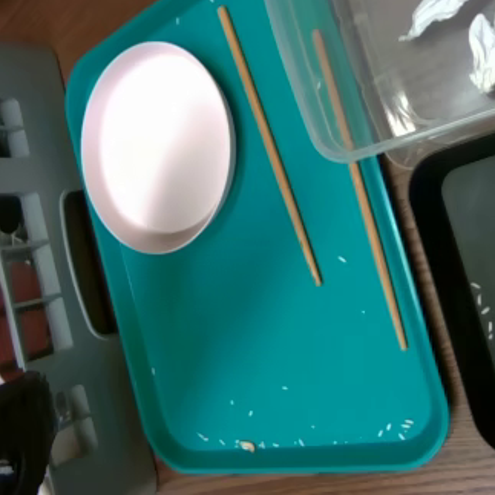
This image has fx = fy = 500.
Operator: How far is the teal tray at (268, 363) displaced sideways from the gripper fingers, in cm?
Robot: 1.9 to the left
Operator: How far ahead along the tool axis is the teal tray from the TCP, in cm? Just the number.
Robot: 25.6
Operator: Along the approach axis, how far is the round pinkish-white plate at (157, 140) ahead of the jaws, in cm? Just the number.
Robot: 37.7
